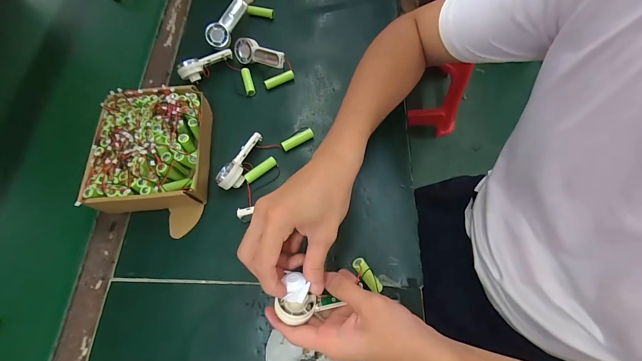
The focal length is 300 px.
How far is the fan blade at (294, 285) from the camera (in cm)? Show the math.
Edge pixels: (296, 271), (296, 302)
True size ≈ 2.9 cm
Apparent size = 302 - 271 = 31 px
Depth = focal length × true size / apparent size = 300 × 2.9 / 31 = 28.1 cm
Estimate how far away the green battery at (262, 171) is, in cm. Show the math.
Edge pixels: (245, 180), (275, 159)
True size ≈ 5.3 cm
Apparent size = √((275 - 245)² + (180 - 159)²) = 37 px
Depth = focal length × true size / apparent size = 300 × 5.3 / 37 = 43.0 cm
